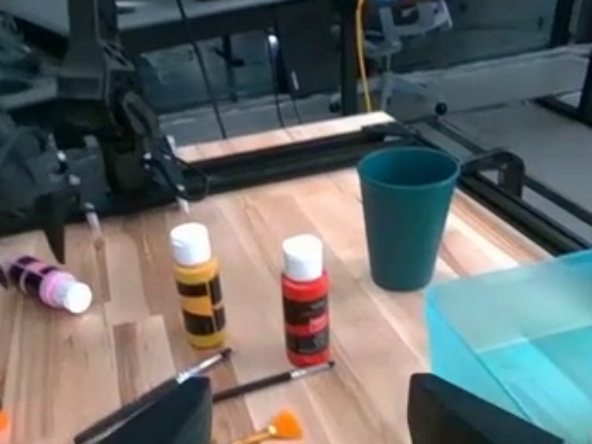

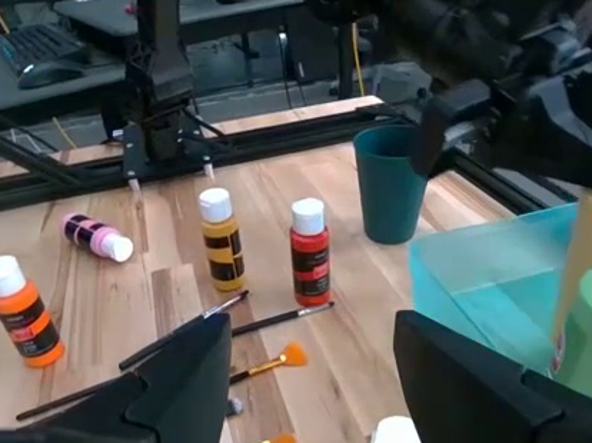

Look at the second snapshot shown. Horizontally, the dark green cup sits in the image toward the right.
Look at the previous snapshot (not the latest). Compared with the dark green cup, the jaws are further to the left in the image.
